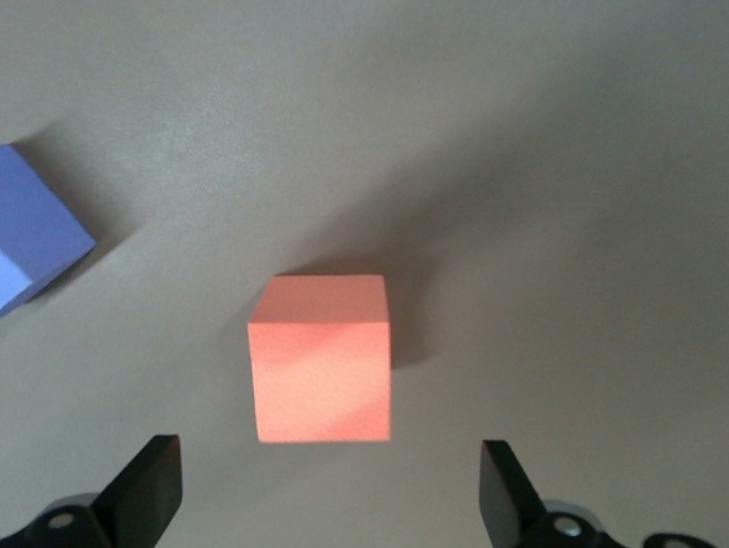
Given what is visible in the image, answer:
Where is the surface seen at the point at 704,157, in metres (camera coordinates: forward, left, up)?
(0.252, -0.169, 0.058)

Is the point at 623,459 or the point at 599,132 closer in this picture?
the point at 599,132

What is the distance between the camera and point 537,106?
0.796ft

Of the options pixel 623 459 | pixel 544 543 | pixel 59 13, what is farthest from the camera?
pixel 623 459

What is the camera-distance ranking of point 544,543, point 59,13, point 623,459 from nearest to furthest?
point 544,543 → point 59,13 → point 623,459

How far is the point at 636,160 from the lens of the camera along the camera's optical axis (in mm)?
252

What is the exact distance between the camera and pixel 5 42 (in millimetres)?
230

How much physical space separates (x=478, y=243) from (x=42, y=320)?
0.24 metres

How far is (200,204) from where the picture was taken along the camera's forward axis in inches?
10.06

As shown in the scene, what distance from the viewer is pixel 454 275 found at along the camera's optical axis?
0.27 m

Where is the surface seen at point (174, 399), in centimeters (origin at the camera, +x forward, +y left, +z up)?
(29.2, 10.9, -7.2)

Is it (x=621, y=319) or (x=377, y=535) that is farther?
(x=377, y=535)

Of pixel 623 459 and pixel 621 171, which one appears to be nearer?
pixel 621 171

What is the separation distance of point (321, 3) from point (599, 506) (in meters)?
0.33

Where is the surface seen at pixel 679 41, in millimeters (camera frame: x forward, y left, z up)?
(235, -146, 108)

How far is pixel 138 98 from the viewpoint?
238mm

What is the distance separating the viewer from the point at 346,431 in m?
0.23

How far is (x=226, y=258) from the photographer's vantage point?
0.870ft

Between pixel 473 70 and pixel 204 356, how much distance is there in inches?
8.01

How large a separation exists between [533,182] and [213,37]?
167 mm

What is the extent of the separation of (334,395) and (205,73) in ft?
0.52

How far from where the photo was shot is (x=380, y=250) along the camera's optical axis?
265 millimetres

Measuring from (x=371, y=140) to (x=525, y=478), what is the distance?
0.17m
